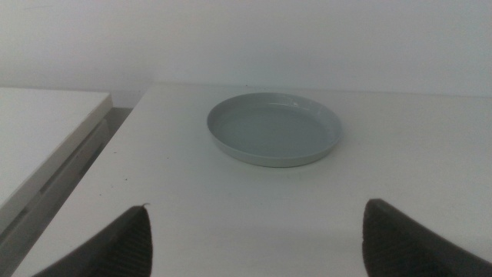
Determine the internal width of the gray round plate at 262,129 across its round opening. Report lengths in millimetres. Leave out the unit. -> 173
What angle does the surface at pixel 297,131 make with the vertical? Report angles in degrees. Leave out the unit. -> 89
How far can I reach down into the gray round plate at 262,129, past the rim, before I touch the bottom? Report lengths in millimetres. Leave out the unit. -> 18
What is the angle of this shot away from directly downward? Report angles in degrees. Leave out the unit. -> 58
